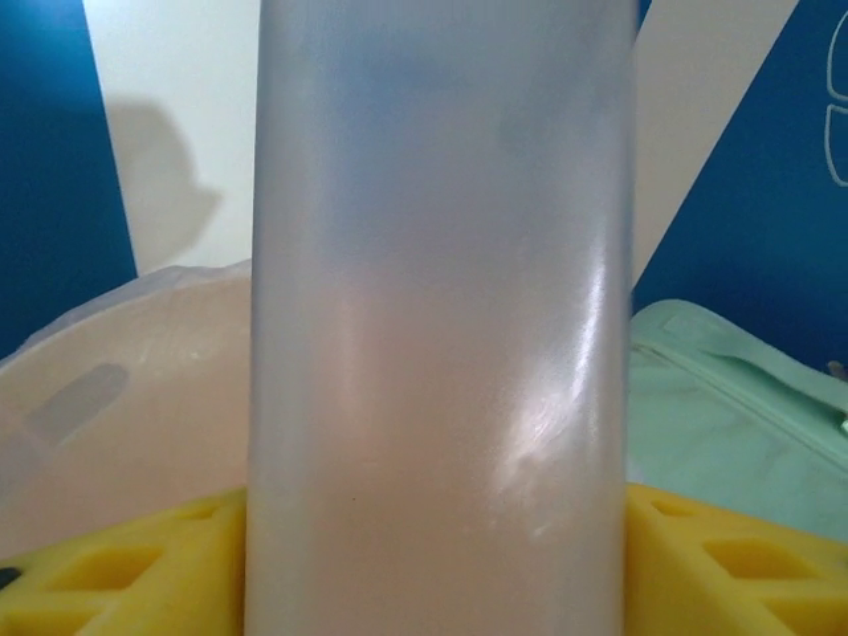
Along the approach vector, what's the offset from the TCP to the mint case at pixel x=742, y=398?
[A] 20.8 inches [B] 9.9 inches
[B]
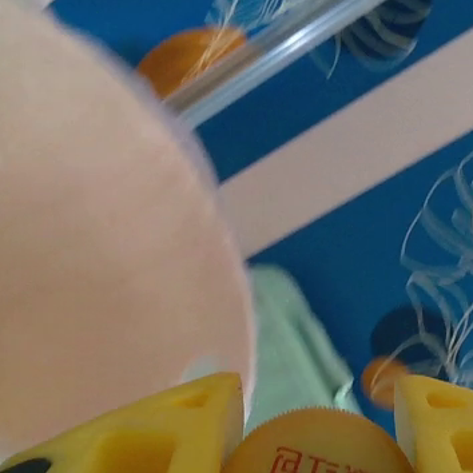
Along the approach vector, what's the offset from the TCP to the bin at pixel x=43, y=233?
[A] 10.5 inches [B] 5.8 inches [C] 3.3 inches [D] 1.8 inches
[A]
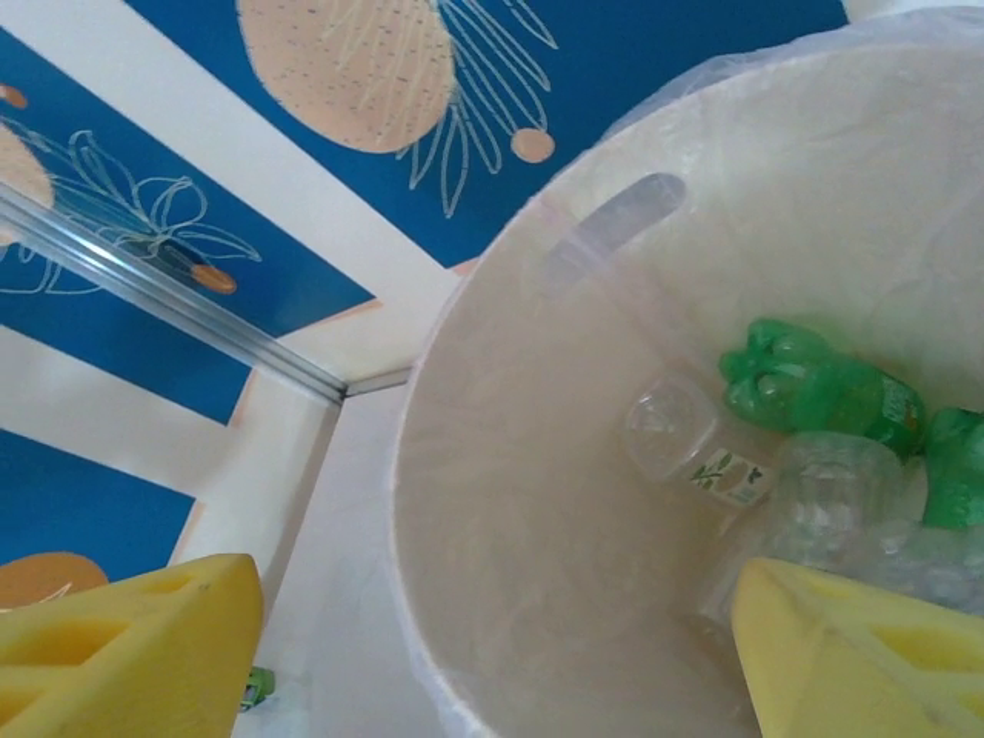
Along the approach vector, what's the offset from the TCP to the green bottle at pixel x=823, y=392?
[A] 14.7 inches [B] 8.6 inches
[B]
